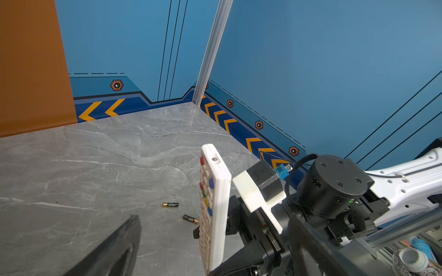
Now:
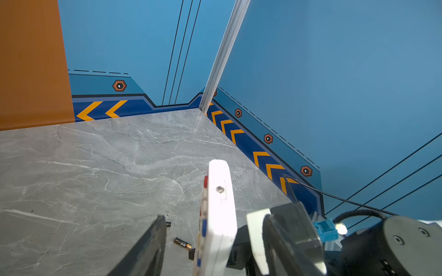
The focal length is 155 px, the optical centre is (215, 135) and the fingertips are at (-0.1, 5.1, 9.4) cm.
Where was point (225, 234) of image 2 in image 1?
[226, 178]
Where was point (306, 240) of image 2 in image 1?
[270, 178]
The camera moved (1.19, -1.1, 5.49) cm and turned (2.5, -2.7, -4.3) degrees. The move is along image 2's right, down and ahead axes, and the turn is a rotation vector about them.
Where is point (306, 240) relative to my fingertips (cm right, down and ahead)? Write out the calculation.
In image 1: (270, 178)
Lens distortion: small
Corrected for the turn = (270, 178) rotated by (-2.5, 2.7, 4.3) degrees = (275, 191)
Disparity in y = 191 - 240 = -49 px
Pixels from centre = 191 - 135 = 56 px
Depth = (focal length * move down - pixels from centre * move ahead) / disparity = (155 * (-1.1) - 56 * 5.49) / (-49) = (-170.5 - 307.44) / (-49) = -477.94 / (-49) = 9.8 cm
Right of the camera: about 5.8 cm
Down from the camera: about 6.2 cm
Offset = (right, down, depth) - fingertips = (5.8, 6.2, 9.8) - (-0.1, 5.1, 9.4) = (5.9, 1.1, 0.4) cm
Between the fingers? no
